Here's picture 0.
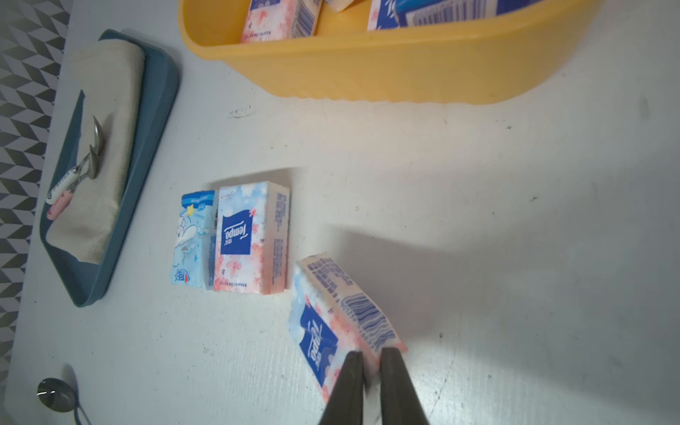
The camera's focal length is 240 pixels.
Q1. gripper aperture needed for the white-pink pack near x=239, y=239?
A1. Around 2.1 in across.

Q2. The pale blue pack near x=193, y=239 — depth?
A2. Maybe 7.2 in.

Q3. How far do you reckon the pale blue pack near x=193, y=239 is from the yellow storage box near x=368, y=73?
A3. Looks like 6.6 in.

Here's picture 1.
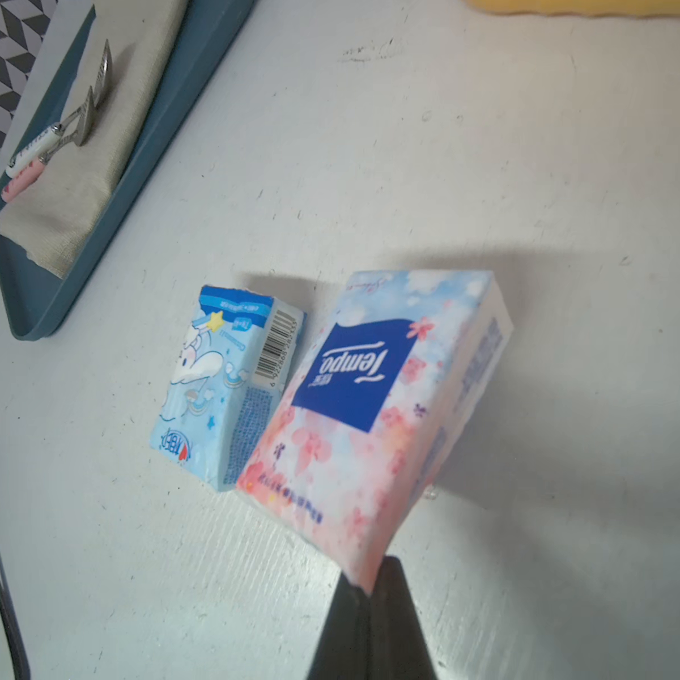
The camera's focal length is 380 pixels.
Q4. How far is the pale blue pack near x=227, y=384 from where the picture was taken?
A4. The depth is 5.7 in.

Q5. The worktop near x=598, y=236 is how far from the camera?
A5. 4.7 in, roughly.

